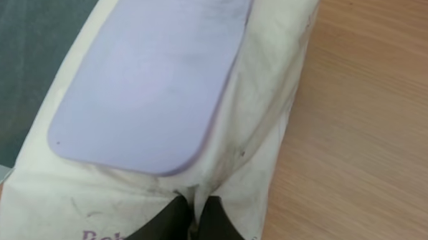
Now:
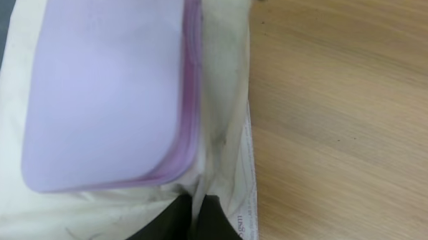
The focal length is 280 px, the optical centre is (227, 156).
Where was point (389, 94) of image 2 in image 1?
[424, 121]
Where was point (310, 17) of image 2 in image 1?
[347, 40]
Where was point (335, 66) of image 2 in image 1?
[370, 91]
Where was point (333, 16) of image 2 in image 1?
[369, 41]
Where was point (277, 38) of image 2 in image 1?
[312, 59]
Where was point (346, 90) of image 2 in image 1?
[380, 115]
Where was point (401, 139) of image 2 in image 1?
out of view
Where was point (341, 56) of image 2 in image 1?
[376, 81]
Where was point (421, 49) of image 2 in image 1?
out of view
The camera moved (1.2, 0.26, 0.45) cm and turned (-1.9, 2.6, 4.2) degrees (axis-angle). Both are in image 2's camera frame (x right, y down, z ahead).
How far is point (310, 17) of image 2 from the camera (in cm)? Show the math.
In image 1: (347, 40)
Lens distortion: small
With the camera's turn undone = (347, 40) rotated by (1.9, -2.6, -4.2) degrees = (325, 23)
Parallax in x = 325 - 310 = 15 px
Pixels from centre = 325 - 227 = 98 px
Depth = (focal length × move right - pixels from centre × move ahead) / parallax = (280 × 1.2 - 98 × 0.45) / 15 = (336 - 44.1) / 15 = 291.9 / 15 = 19.5 cm
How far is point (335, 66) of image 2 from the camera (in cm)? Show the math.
In image 1: (370, 91)
Lens distortion: small
With the camera's turn undone = (370, 91) rotated by (1.9, -2.6, -4.2) degrees = (350, 73)
Parallax in x = 350 - 335 = 15 px
Pixels from centre = 350 - 227 = 123 px
Depth = (focal length × move right - pixels from centre × move ahead) / parallax = (280 × 1.2 - 123 × 0.45) / 15 = (336 - 55.35) / 15 = 280.65 / 15 = 18.7 cm
